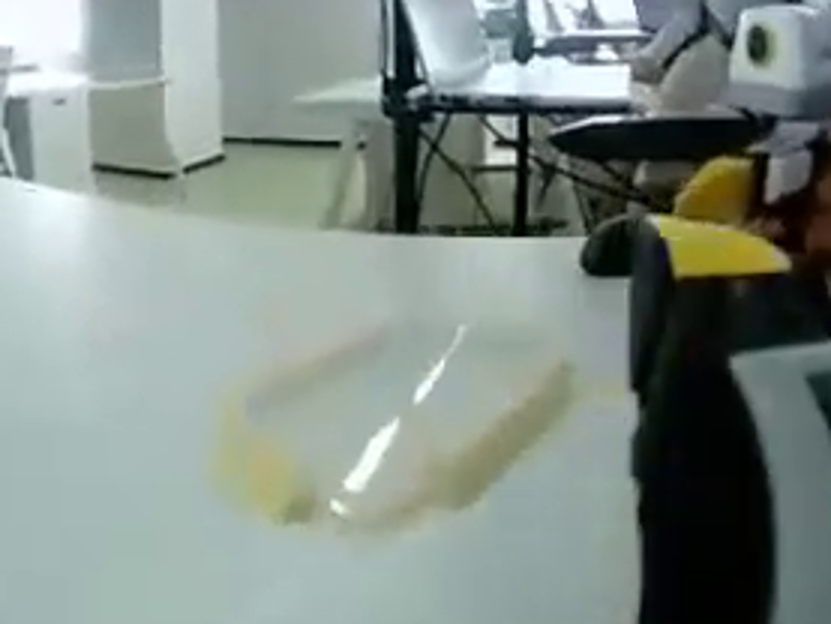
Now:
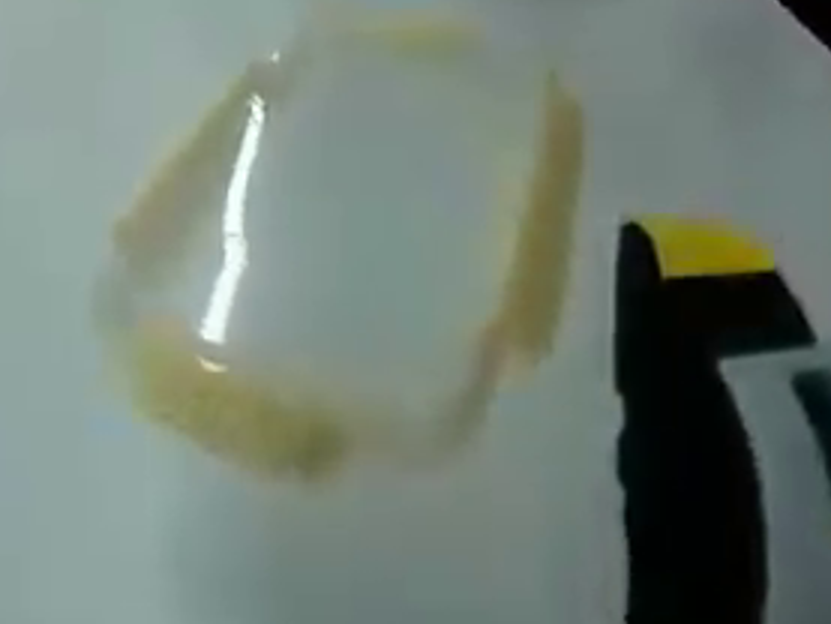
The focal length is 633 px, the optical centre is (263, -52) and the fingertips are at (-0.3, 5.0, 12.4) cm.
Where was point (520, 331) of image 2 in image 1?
[454, 488]
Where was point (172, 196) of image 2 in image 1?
[287, 388]
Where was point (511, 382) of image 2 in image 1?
[435, 513]
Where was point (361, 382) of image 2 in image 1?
[343, 481]
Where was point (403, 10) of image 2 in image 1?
[499, 315]
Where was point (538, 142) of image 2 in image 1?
[533, 400]
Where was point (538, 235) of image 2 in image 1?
[496, 441]
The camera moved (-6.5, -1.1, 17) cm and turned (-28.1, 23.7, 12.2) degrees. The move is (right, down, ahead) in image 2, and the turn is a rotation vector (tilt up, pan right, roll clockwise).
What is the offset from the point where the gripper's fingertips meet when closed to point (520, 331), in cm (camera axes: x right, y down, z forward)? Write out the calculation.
Same point in image 1: (454, 488)
Lens distortion: too large to triangulate
Depth by eye ≈ 16.4 cm
Right of the camera ≈ 8.3 cm
Down from the camera ≈ 12.4 cm
From the fingertips = (right, down, depth) - fingertips = (8.3, 12.4, 16.4) - (-0.3, 5.0, 12.4) = (8.6, 7.4, 4.0) cm
Between the fingers? no
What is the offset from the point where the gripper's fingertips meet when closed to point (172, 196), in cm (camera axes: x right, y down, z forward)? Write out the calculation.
Same point in image 1: (287, 388)
Lens distortion: too large to triangulate
Depth by eye ≈ 25.8 cm
Right of the camera ≈ -3.9 cm
Down from the camera ≈ 10.8 cm
From the fingertips = (right, down, depth) - fingertips = (-3.9, 10.8, 25.8) - (-0.3, 5.0, 12.4) = (-3.6, 5.8, 13.4) cm
Between the fingers? no
